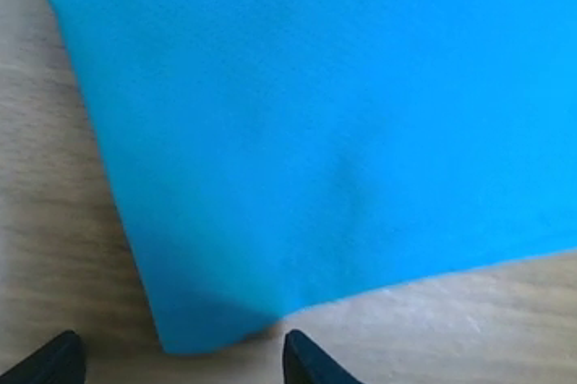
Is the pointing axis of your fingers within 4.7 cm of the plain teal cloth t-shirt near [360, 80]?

No.

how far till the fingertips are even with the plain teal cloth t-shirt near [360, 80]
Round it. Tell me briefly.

Still 4 cm.

